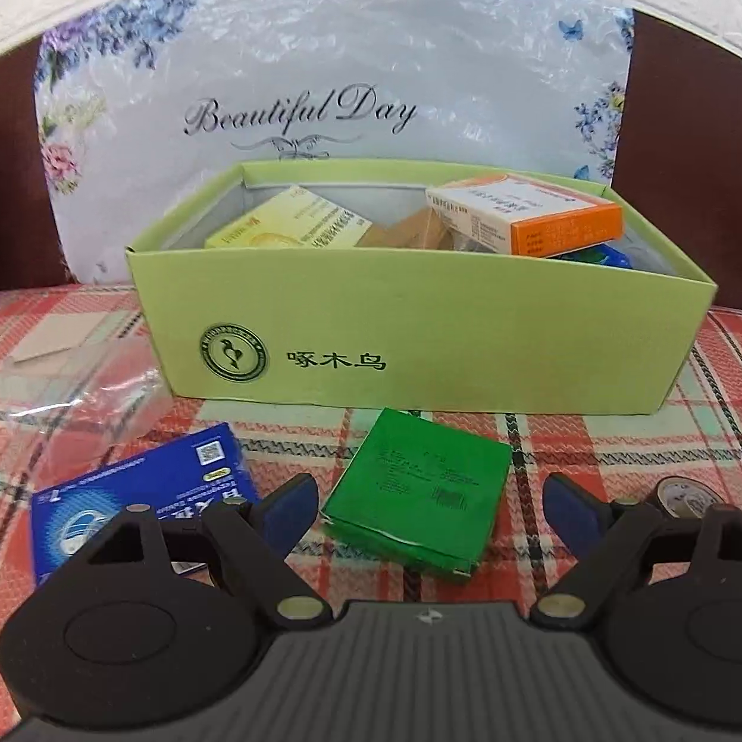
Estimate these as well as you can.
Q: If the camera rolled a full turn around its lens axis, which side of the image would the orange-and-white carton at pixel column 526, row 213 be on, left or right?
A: Right
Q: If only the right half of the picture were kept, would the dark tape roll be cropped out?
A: No
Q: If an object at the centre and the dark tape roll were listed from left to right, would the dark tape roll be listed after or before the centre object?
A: After
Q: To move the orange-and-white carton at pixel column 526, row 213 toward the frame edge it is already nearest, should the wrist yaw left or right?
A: Left
